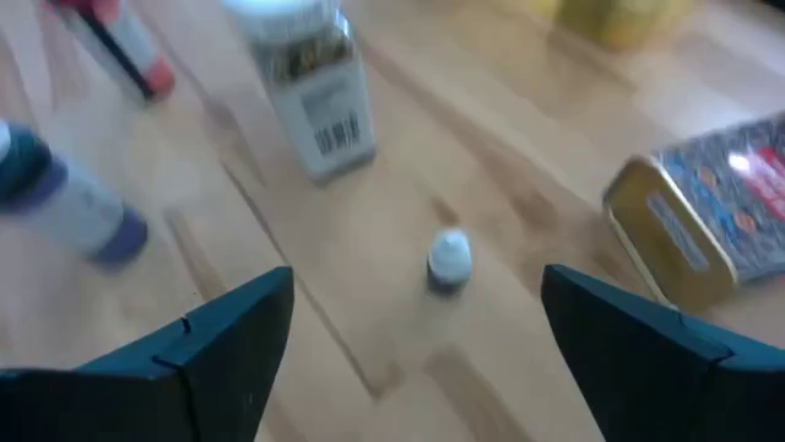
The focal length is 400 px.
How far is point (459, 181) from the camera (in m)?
0.223
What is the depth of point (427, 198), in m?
0.219
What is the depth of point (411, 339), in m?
0.184
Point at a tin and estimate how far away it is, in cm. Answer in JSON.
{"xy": [712, 221], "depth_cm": 15.3}
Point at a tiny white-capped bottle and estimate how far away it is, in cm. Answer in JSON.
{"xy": [448, 260], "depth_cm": 17.0}
